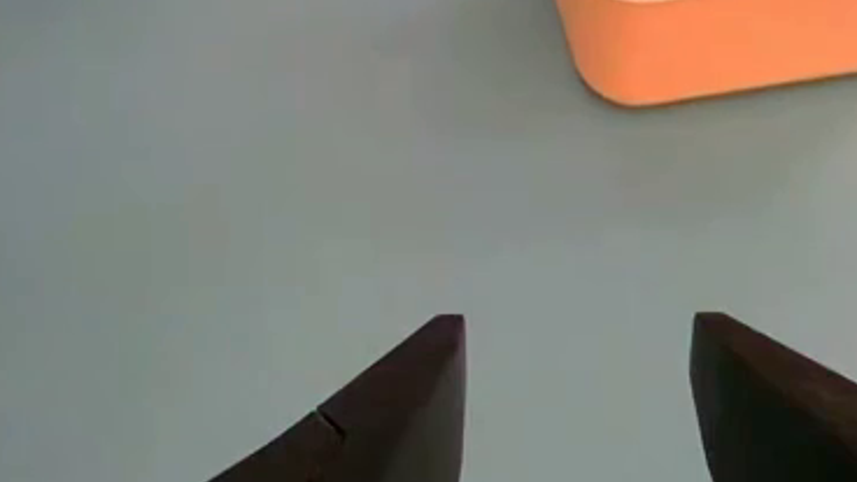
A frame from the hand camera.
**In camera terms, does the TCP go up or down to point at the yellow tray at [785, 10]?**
up

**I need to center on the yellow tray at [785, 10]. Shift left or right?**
right

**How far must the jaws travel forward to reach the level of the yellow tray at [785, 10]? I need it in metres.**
roughly 0.220 m

